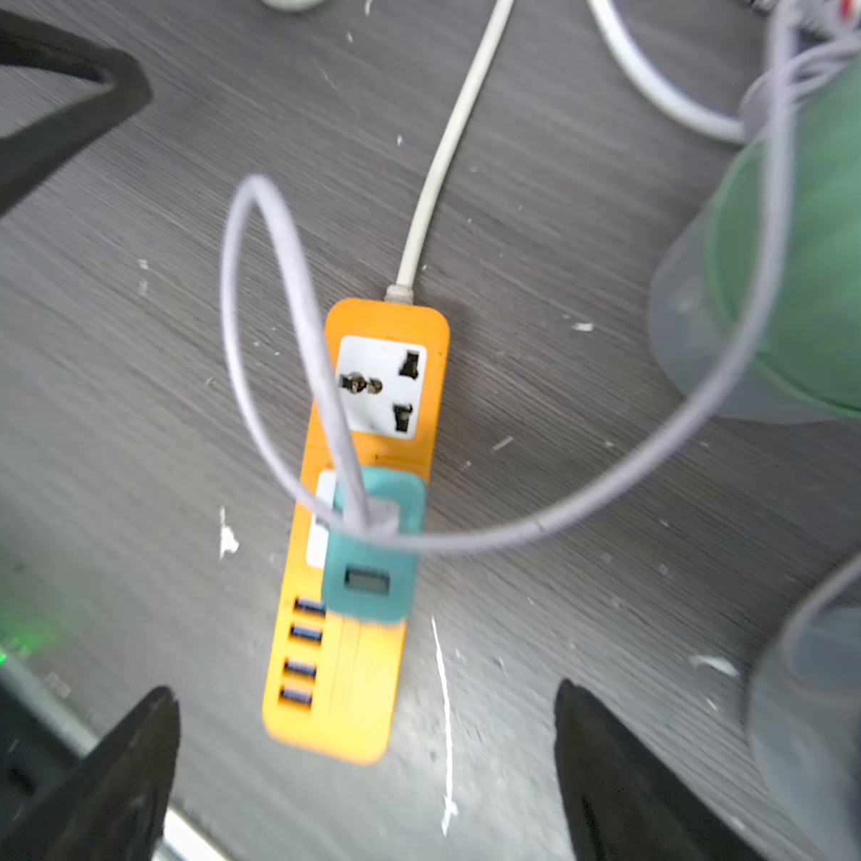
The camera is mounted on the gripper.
Is the orange power strip @ (346, 714) leftward or rightward of the gripper?
(1) left
(2) right
(1)
How far in the gripper's pointing direction does the orange power strip @ (346, 714) lie beyond the fingertips?
(1) 0.079 m
(2) 0.045 m
(3) 0.248 m
(4) 0.140 m
(2)
